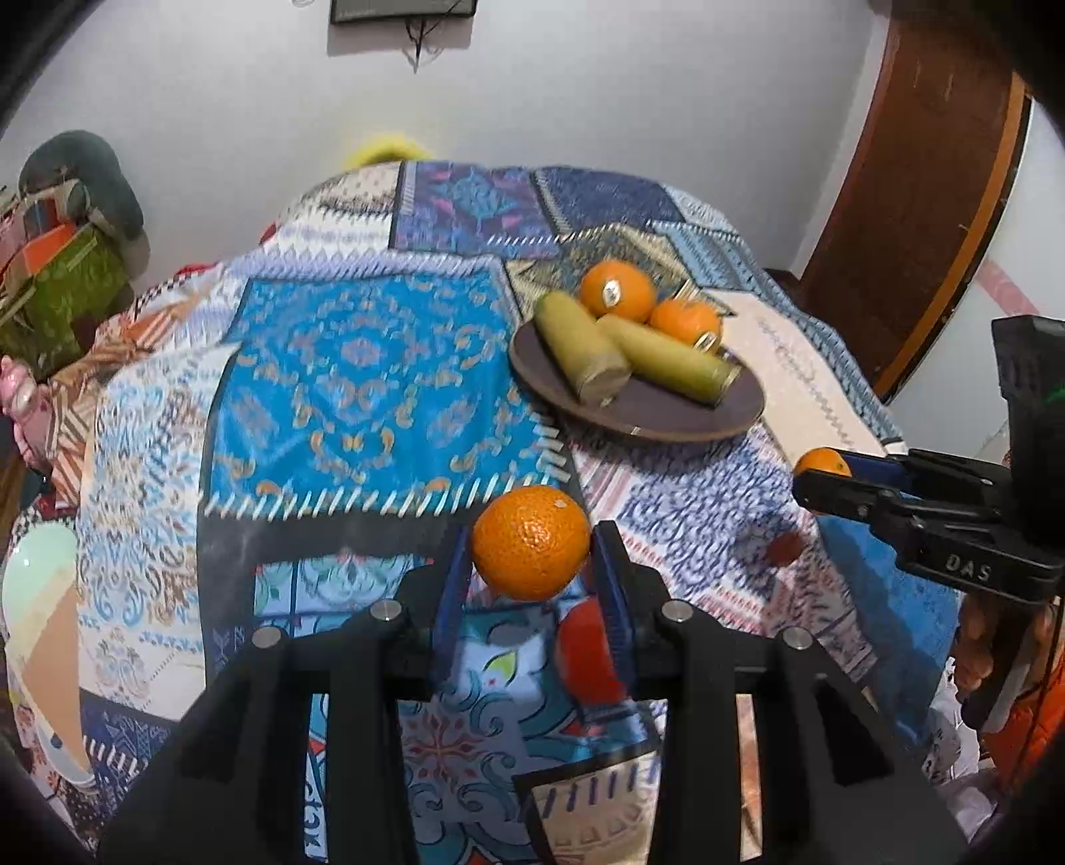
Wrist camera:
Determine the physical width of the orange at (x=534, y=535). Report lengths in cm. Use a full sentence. The physical width of the orange at (x=534, y=535) comes out to 3.4 cm.
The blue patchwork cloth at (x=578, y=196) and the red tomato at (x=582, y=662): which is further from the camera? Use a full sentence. Given the blue patchwork cloth at (x=578, y=196) and the red tomato at (x=582, y=662), the farther one from the lens is the blue patchwork cloth.
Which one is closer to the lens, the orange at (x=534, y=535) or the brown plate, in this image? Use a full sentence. Checking the orange at (x=534, y=535) against the brown plate, the one with less depth is the orange.
